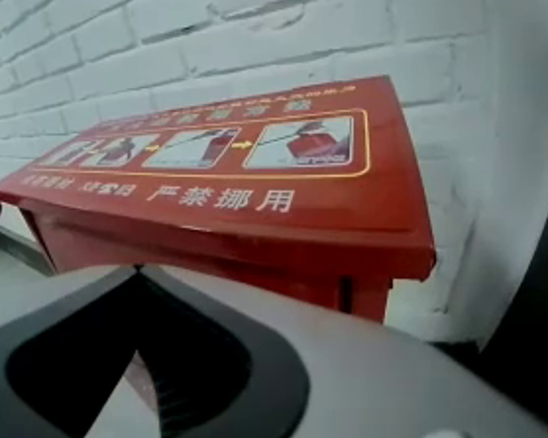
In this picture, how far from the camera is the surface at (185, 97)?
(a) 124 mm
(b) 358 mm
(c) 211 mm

b

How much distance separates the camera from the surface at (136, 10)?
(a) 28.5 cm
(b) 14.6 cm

a

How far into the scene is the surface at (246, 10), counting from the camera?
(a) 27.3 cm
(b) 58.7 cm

a

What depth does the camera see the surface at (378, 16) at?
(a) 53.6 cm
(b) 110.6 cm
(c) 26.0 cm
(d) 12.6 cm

c

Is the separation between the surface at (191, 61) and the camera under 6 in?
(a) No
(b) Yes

a

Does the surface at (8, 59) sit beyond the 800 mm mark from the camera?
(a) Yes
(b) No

b

